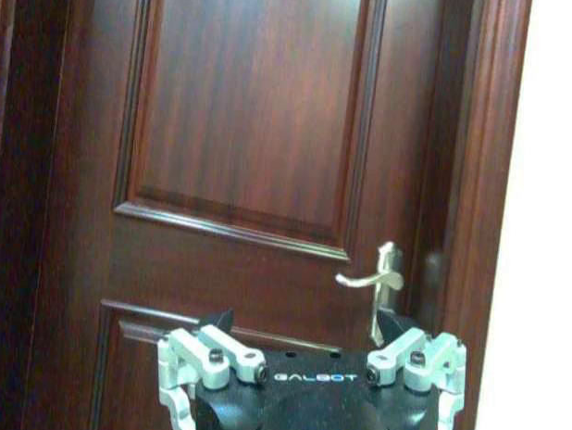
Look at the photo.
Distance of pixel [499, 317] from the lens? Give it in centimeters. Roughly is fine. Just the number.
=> 47
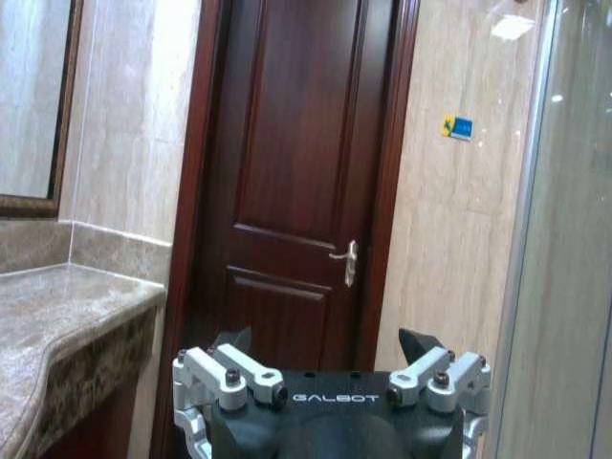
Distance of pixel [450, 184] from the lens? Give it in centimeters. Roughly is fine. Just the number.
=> 125
